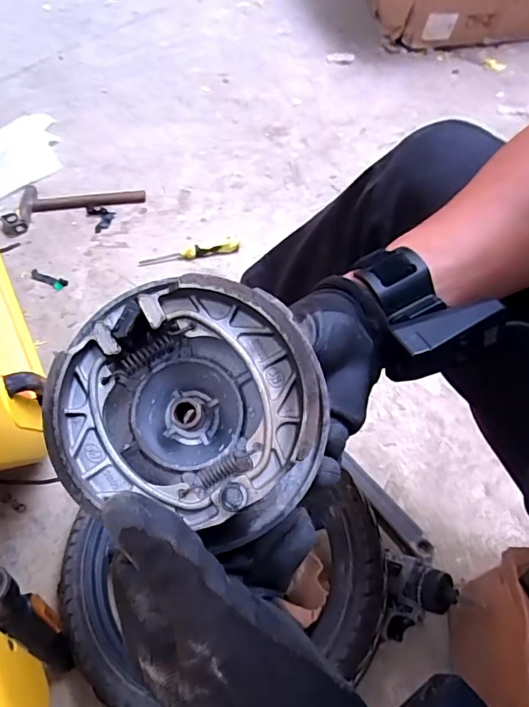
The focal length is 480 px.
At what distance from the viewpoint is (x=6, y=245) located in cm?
99.8

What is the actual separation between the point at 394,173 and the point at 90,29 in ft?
5.795

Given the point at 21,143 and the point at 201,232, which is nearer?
the point at 201,232

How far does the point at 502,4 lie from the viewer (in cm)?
147.3

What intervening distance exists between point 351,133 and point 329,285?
107.5cm

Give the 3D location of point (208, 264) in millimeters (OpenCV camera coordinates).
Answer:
(-119, -167, 973)

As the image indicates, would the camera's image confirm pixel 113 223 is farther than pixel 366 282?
Yes

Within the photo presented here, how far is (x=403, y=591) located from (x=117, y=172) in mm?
1054

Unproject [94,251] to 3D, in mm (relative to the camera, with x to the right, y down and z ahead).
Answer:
(-364, -207, 1003)

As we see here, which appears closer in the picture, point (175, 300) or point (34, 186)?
point (175, 300)

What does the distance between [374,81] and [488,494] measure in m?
1.176

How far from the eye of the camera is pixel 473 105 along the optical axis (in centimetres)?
137.9

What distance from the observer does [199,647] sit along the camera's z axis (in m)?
0.138

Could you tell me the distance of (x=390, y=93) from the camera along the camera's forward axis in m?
1.389

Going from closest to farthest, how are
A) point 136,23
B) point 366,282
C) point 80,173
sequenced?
point 366,282
point 80,173
point 136,23

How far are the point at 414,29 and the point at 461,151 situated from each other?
1.308 m

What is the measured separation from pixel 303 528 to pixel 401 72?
1531mm

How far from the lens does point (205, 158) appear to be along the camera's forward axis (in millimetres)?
1206

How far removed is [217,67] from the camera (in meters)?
1.496

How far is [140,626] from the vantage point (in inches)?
6.71

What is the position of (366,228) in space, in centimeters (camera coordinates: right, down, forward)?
(8.2, -10.1, 44.3)

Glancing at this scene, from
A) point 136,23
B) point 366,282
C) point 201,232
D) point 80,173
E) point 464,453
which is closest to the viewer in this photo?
point 366,282

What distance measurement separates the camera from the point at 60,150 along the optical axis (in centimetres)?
122.8
